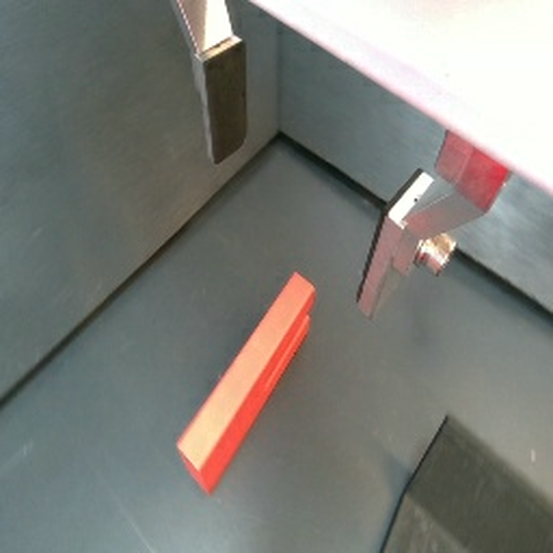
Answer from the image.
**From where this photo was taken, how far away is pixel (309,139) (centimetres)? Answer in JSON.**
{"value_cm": 31.3}

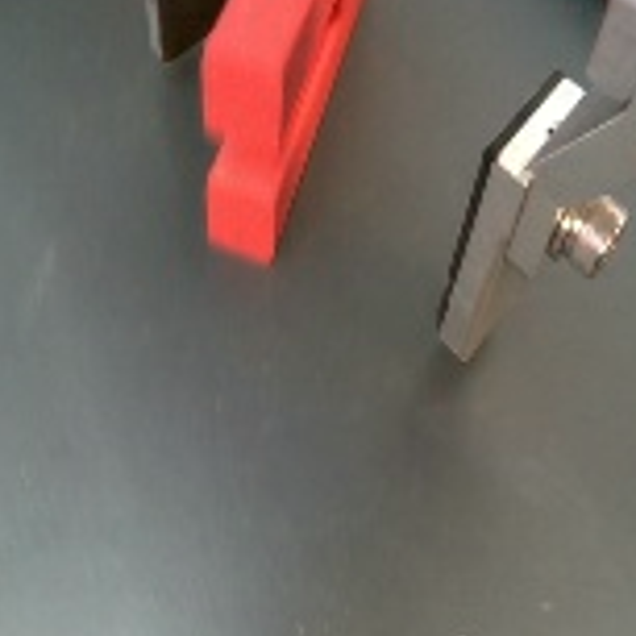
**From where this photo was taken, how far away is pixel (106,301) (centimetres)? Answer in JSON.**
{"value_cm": 13.6}

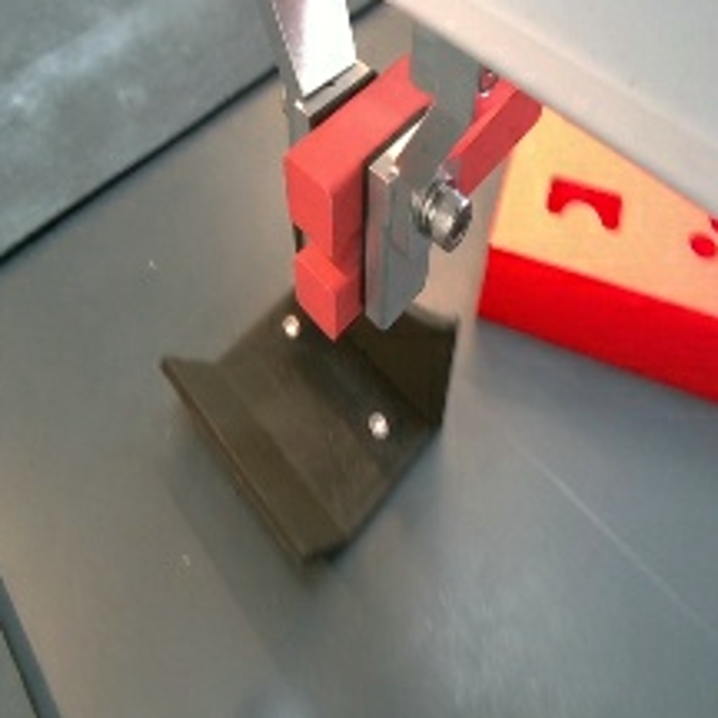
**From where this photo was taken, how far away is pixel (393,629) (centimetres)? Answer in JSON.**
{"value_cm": 25.3}

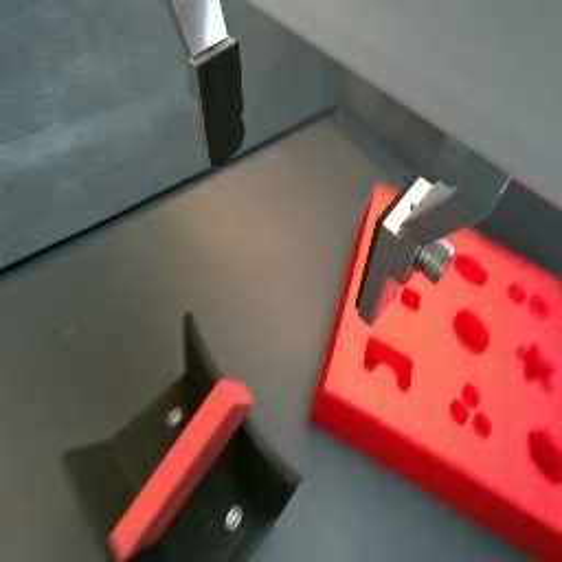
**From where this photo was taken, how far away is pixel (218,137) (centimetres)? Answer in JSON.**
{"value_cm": 15.8}

